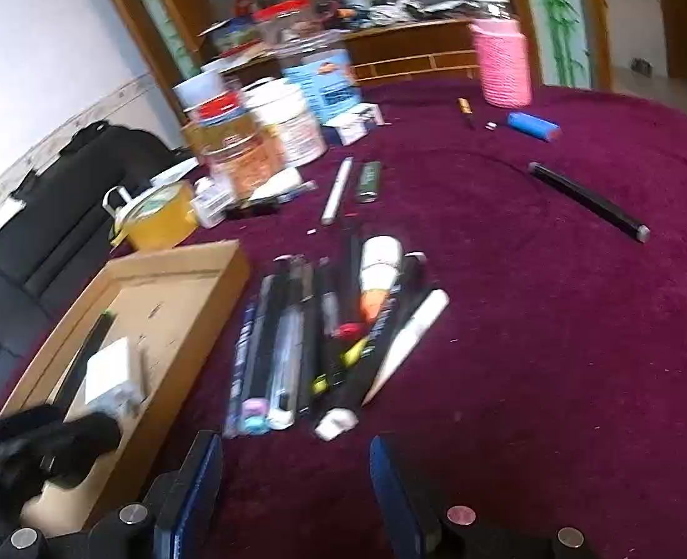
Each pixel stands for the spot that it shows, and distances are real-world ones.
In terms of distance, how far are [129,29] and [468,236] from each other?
1778 mm

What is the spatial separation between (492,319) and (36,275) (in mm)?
1300

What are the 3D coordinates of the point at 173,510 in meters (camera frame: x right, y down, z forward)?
(-0.036, 0.049, 0.065)

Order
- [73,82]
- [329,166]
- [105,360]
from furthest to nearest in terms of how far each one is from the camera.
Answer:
[73,82]
[329,166]
[105,360]

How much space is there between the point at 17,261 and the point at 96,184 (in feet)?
1.41

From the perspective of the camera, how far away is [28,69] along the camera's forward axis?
1043 mm

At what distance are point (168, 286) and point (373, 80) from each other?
43.16 inches

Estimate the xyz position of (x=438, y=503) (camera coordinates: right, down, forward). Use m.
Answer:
(0.024, 0.051, 0.077)

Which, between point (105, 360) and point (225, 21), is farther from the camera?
point (225, 21)

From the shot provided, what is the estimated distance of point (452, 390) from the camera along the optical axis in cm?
21.7

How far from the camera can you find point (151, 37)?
4.411 feet

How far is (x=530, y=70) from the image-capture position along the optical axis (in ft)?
3.31

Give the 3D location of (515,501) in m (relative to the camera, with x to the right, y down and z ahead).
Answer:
(0.092, 0.107, 0.157)

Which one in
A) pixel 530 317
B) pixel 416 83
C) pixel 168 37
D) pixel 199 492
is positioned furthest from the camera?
pixel 168 37

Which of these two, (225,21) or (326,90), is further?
(225,21)

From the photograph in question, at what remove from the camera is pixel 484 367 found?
0.22 meters

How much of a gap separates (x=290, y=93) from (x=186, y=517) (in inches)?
19.80

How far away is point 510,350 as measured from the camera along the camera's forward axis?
0.23 metres

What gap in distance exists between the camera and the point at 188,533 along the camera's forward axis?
0.205ft

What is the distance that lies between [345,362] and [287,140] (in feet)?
1.16

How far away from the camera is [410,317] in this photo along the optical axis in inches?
10.04

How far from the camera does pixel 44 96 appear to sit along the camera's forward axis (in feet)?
3.73

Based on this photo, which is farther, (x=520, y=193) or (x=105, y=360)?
(x=520, y=193)
